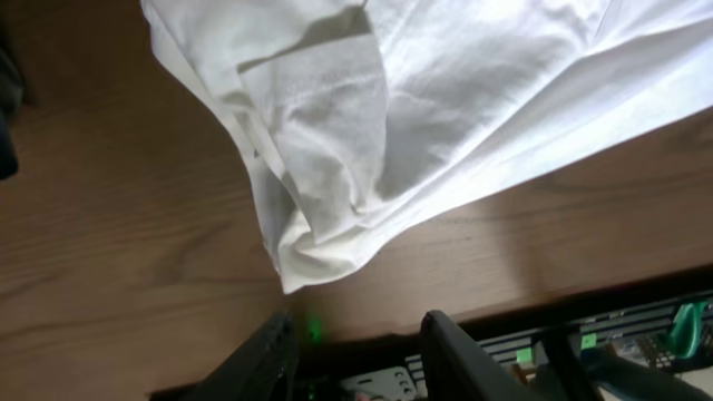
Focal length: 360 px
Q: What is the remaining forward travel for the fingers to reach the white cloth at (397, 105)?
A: 0.123 meters.
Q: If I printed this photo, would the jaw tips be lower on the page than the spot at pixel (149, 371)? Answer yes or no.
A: No.
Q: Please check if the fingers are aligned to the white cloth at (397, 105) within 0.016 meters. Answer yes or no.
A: No.
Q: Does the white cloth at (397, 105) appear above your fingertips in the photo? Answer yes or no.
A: Yes.
